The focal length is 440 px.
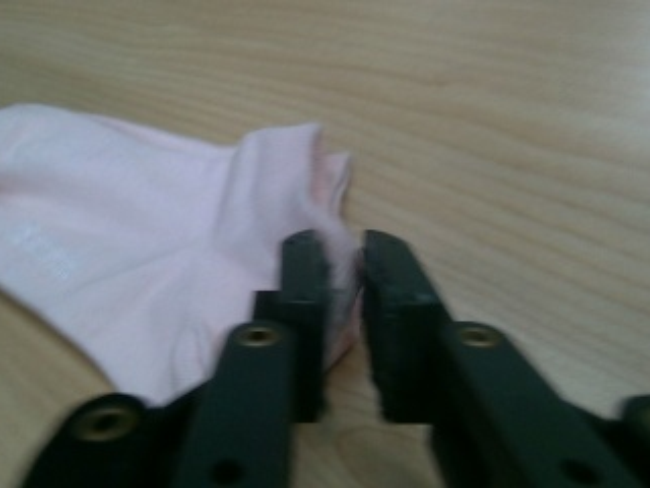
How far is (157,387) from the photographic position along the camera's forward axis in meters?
0.114

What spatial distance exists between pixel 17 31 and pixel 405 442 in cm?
32.2

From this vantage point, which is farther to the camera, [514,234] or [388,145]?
[388,145]

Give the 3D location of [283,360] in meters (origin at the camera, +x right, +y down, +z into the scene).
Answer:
(-0.006, 0.017, 0.066)

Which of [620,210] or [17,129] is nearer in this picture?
[620,210]

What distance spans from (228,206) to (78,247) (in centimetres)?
6.1

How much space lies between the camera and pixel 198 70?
207mm

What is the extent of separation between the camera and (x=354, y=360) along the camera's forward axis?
11.0 cm

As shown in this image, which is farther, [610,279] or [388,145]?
[388,145]

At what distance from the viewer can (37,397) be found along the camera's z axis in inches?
5.34

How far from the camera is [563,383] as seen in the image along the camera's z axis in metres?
0.112

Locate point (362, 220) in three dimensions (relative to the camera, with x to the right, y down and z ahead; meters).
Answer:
(0.012, -0.008, 0.147)

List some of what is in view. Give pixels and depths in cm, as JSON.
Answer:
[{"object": "sock", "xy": [131, 234], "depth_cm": 15.7}]

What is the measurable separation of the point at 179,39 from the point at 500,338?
0.219 m

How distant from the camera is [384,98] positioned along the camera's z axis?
0.173 m

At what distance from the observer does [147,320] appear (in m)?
0.128

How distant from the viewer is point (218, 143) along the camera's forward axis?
7.03 inches
